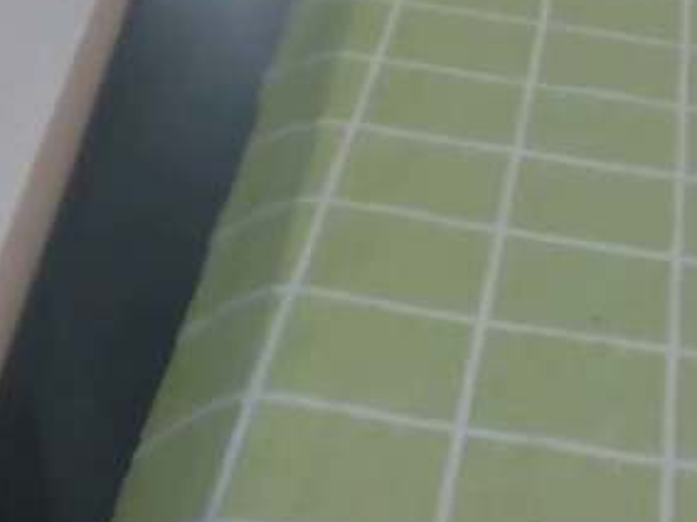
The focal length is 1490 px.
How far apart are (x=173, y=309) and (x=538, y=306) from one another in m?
0.359

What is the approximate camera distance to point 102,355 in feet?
2.399

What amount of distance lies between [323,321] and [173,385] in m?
0.039

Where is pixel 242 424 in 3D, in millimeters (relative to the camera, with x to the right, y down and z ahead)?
(-24, 37, 338)

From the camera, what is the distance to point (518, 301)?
38.1 cm

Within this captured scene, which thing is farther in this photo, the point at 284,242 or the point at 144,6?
the point at 144,6

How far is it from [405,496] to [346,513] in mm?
14

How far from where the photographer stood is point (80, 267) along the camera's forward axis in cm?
70.4

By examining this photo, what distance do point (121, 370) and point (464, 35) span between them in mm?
314

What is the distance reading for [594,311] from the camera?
380 millimetres

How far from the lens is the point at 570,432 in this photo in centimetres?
34.3

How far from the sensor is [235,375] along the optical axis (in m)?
0.353

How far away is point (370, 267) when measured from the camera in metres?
0.387

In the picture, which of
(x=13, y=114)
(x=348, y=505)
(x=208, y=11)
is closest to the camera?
(x=348, y=505)

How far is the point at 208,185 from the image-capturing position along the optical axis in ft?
2.204

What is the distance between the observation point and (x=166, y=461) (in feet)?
1.106

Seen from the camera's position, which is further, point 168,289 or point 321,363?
point 168,289

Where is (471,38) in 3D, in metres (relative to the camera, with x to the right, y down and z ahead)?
(0.040, -0.072, 0.489)

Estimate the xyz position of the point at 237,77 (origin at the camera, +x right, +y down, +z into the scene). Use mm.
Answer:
(-45, -76, 638)

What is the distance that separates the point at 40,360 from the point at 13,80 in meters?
0.301

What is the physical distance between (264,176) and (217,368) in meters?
0.085

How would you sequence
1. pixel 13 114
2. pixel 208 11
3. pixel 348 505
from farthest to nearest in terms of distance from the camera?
1. pixel 208 11
2. pixel 13 114
3. pixel 348 505

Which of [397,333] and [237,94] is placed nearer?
[397,333]
